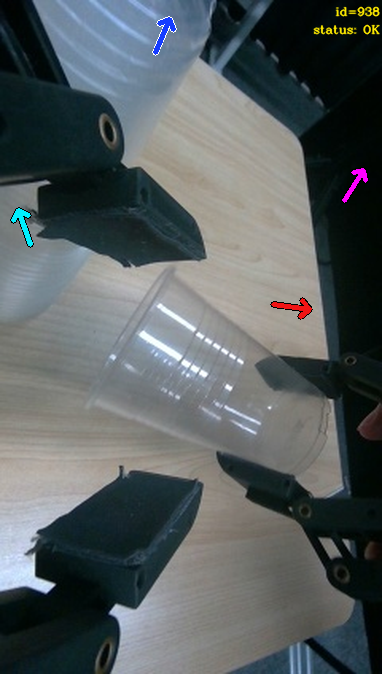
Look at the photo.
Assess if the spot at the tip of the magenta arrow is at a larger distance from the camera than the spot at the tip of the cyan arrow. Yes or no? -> Yes
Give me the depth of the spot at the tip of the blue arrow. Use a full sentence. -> The photo places the spot at the tip of the blue arrow at a depth of 8 centimeters.
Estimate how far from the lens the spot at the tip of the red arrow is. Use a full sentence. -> The scene depth at the spot at the tip of the red arrow is 41 centimeters.
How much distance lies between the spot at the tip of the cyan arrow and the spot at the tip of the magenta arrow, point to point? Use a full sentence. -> A string stretched from the spot at the tip of the cyan arrow to the spot at the tip of the magenta arrow would measure 149 centimeters.
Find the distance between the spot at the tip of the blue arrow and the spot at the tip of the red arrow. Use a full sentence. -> The direct distance between the spot at the tip of the blue arrow and the spot at the tip of the red arrow works out to 36 centimeters.
